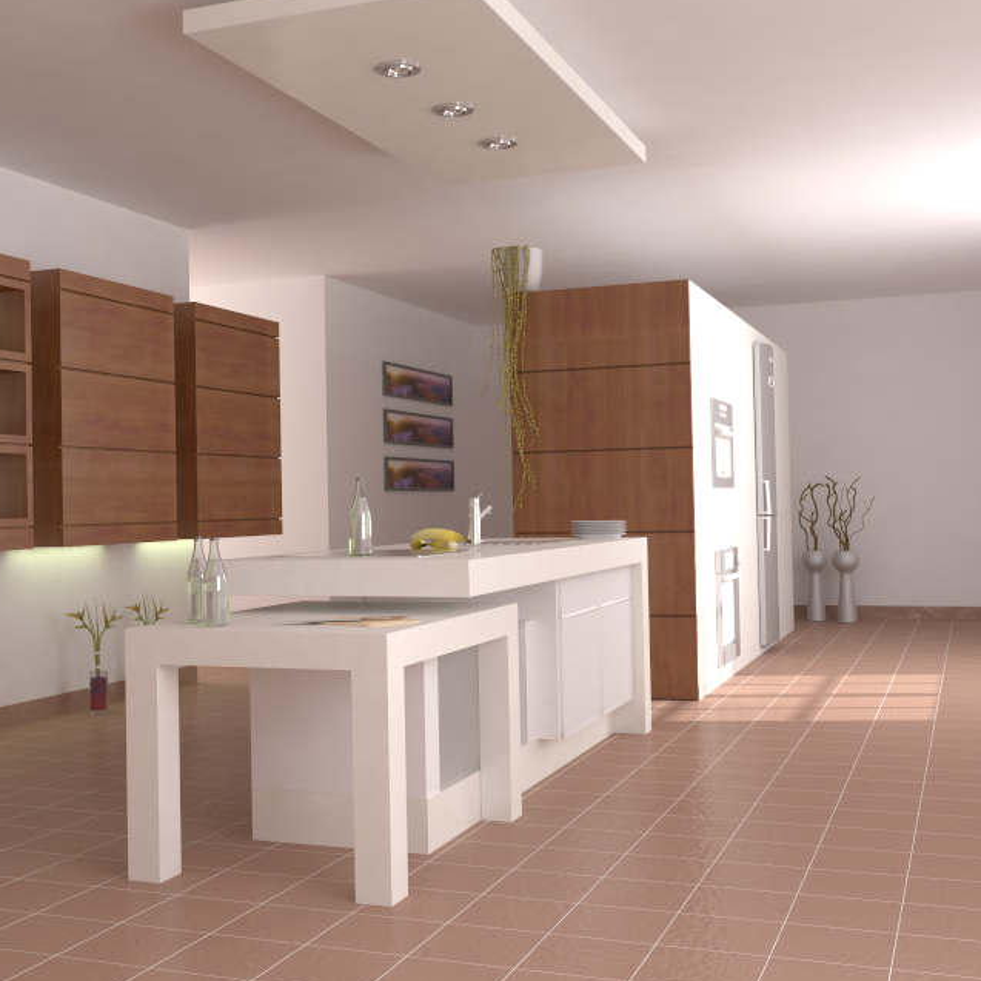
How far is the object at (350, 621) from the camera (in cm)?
356.1
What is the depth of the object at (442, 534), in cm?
461.2
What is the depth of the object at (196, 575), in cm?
368.0
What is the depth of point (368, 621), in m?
3.563
